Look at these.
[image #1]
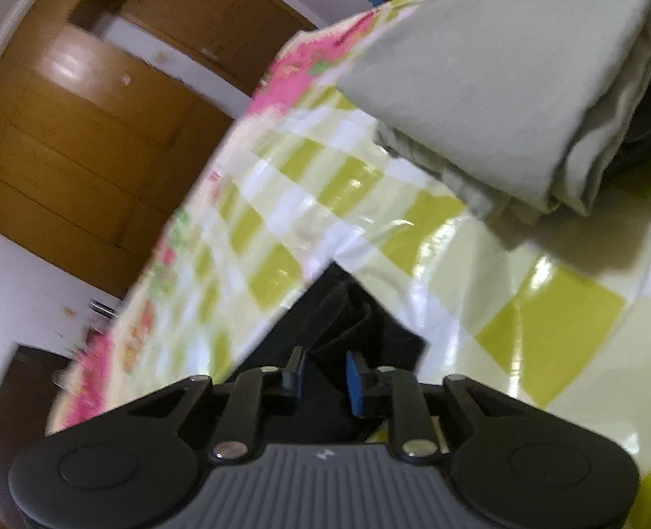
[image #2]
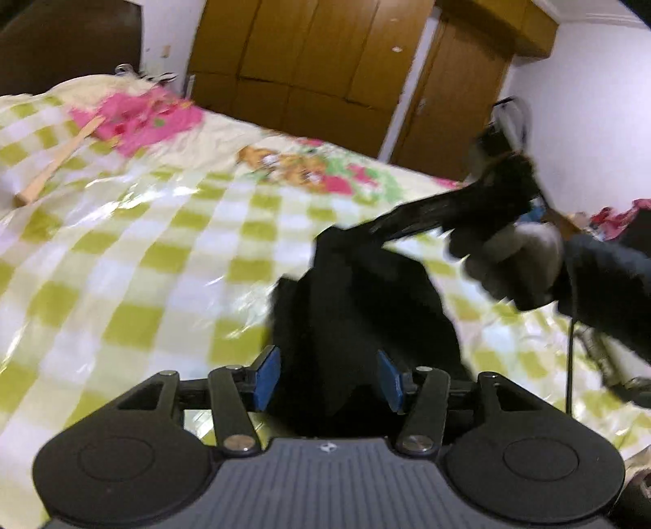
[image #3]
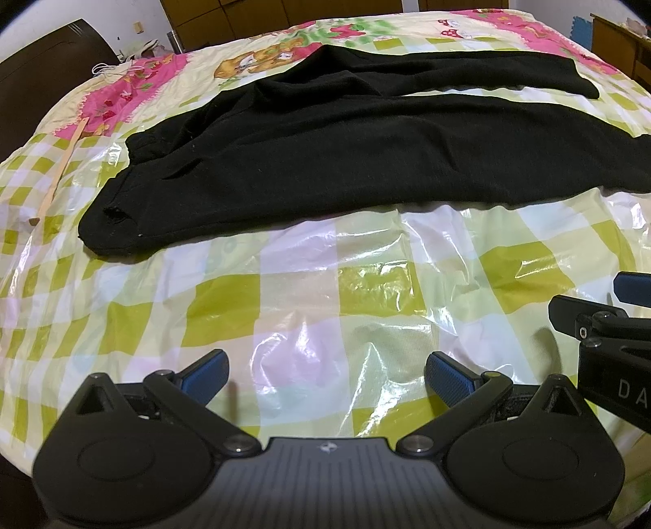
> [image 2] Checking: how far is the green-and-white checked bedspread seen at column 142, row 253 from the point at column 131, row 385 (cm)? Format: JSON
{"result_cm": 19}
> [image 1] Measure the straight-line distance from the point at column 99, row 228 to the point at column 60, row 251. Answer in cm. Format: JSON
{"result_cm": 41}
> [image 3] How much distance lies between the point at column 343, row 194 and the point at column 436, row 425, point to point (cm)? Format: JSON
{"result_cm": 21}
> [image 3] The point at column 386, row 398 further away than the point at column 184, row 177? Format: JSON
{"result": false}
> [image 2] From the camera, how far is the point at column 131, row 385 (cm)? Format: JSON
{"result_cm": 21}
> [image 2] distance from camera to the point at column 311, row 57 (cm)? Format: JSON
{"result_cm": 173}
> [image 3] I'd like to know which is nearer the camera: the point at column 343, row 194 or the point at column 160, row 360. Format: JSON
{"result": "point at column 160, row 360"}
